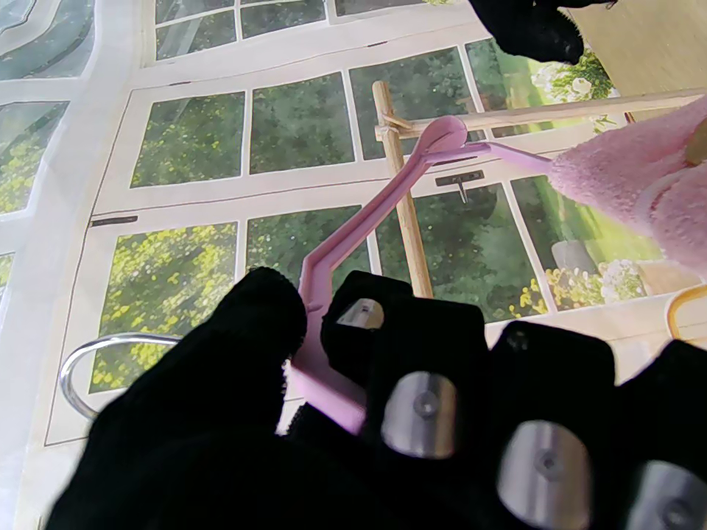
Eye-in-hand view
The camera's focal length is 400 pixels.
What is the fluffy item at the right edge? It is a piece of soft, towel-like pink fabric.
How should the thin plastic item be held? Gently, without bending it
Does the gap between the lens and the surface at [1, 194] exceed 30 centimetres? Yes.
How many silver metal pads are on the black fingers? There are four silver metal pads visible.
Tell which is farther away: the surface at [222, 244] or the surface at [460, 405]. surface at [222, 244]
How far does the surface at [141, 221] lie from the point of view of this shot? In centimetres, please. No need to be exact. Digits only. 60
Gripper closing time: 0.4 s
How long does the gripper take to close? 0.4 s
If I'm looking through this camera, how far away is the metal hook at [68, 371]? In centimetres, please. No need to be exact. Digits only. 51
